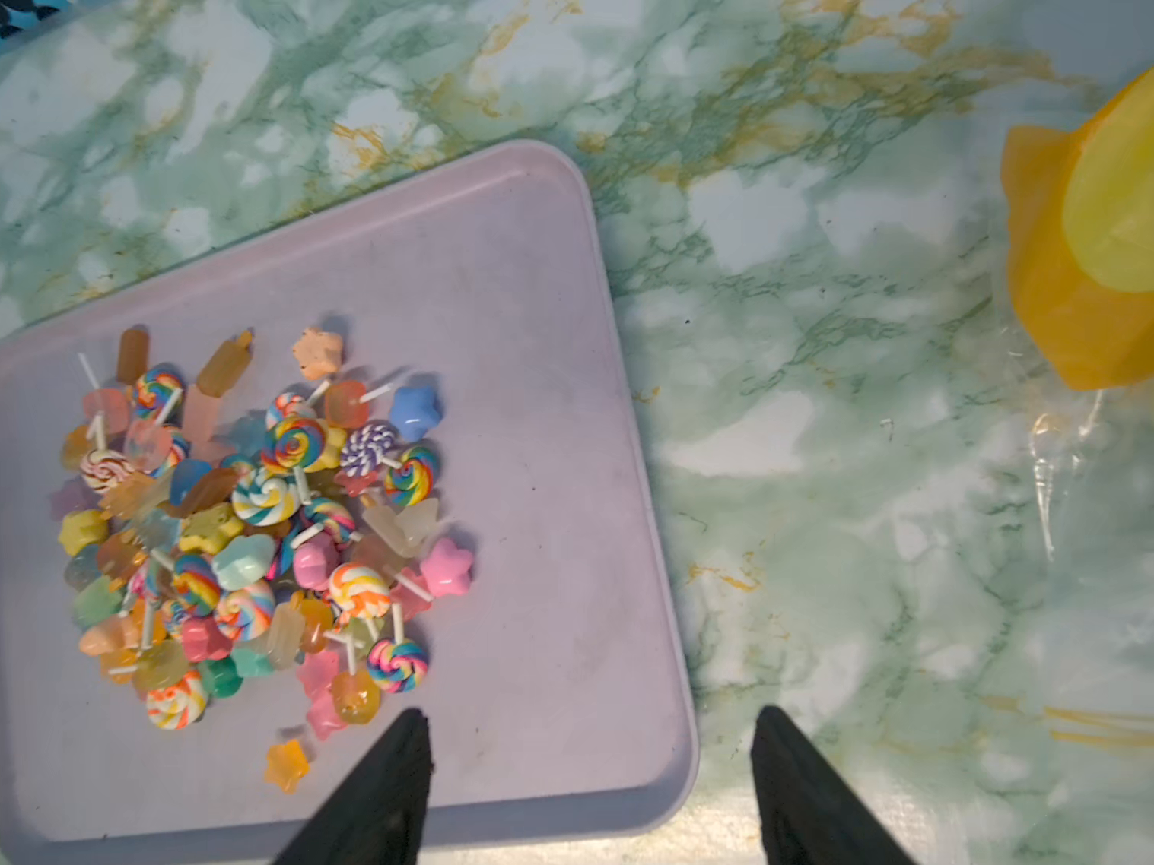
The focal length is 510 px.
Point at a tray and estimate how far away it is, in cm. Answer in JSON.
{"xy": [449, 270], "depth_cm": 23.6}
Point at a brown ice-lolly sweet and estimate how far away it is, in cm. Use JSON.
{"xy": [135, 337], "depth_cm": 27.8}
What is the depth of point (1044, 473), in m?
0.184
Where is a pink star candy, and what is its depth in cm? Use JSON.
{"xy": [449, 562], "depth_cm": 22.0}
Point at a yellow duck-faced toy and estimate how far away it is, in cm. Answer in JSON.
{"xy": [1144, 198], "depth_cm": 14.2}
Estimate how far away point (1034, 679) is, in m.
0.180
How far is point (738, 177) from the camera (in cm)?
21.4
